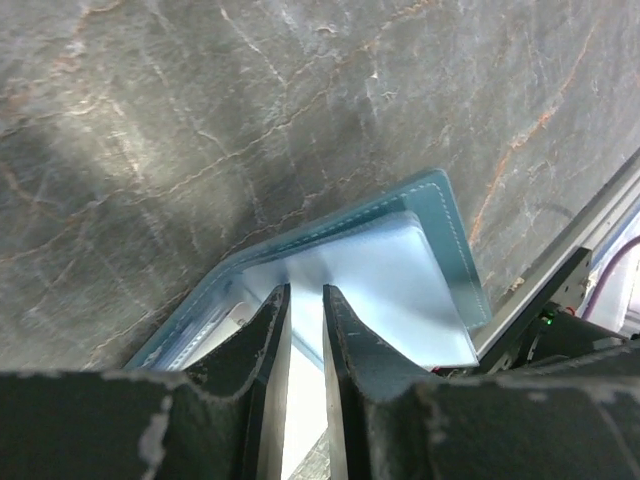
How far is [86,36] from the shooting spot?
10.2 cm

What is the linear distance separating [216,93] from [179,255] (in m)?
0.05

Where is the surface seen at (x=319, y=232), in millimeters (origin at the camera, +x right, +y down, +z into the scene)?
(0, -2, 144)

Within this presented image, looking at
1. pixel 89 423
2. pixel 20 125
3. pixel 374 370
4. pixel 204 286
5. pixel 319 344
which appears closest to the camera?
pixel 89 423

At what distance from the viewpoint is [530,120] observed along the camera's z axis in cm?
26.2

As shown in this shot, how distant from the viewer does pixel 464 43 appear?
0.646 ft

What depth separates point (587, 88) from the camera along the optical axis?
303 mm

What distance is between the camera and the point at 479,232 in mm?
263

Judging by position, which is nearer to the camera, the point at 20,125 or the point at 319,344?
the point at 20,125

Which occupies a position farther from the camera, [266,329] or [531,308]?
[531,308]

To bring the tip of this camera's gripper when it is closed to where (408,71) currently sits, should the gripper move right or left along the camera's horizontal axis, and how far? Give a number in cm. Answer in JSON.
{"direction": "right", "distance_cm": 4.1}

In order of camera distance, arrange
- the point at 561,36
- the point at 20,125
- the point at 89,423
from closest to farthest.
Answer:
1. the point at 89,423
2. the point at 20,125
3. the point at 561,36

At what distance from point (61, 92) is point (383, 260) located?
0.10 m

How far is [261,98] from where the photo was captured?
13.8 centimetres

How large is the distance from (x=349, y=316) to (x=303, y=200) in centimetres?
6.4

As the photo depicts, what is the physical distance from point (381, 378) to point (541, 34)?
24.3 cm

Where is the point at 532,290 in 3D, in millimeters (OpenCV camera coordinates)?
(167, 40, 341)

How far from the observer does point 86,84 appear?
0.343ft

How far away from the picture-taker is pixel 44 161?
10.4 cm

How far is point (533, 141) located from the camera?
27.3 cm

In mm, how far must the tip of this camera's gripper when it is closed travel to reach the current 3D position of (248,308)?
22

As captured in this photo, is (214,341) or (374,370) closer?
(374,370)

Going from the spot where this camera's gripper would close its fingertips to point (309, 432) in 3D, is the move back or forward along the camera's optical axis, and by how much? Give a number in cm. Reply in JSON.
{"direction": "forward", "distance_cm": 5.6}

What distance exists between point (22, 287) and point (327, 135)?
10.7 centimetres

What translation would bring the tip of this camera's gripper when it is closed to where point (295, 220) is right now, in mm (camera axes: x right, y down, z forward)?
(-5, -26, 15)

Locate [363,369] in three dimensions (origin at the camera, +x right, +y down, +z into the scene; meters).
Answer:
(0.008, 0.023, 0.077)

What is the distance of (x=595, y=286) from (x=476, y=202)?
303mm
